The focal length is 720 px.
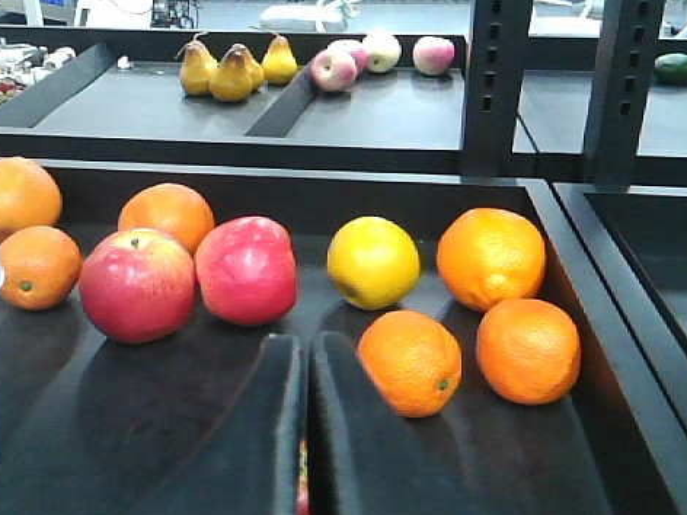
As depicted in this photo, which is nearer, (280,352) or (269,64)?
(280,352)

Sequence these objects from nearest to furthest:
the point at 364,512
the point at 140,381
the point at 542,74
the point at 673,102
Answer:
1. the point at 364,512
2. the point at 140,381
3. the point at 673,102
4. the point at 542,74

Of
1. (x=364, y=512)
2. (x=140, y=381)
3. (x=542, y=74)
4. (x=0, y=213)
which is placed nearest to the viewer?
(x=364, y=512)

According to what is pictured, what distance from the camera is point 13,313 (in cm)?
64.3

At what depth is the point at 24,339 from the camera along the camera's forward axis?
60.6cm

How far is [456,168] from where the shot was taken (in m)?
0.863

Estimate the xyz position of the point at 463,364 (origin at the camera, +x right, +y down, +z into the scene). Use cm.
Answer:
(9.6, 8.5, 59.3)

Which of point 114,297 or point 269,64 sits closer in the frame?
point 114,297

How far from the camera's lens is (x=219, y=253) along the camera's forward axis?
588 millimetres

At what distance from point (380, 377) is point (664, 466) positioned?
0.582 feet

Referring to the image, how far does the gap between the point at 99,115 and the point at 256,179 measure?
0.521 meters

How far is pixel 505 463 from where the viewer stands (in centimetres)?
49.8

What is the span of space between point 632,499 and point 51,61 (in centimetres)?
131.3

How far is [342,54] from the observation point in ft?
4.180

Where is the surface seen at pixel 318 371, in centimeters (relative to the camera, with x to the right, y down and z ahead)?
(-0.4, 1.6, 10.3)

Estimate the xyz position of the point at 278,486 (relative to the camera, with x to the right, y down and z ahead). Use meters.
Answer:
(-0.007, 0.024, 0.077)

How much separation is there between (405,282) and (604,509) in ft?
0.782

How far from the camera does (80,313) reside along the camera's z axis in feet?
2.120

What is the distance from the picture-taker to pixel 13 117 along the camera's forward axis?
108.0 centimetres

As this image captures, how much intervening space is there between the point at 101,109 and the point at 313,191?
1.957 feet

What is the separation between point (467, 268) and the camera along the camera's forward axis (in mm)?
629

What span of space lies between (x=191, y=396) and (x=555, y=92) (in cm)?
100.0

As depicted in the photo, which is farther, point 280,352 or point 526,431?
point 526,431
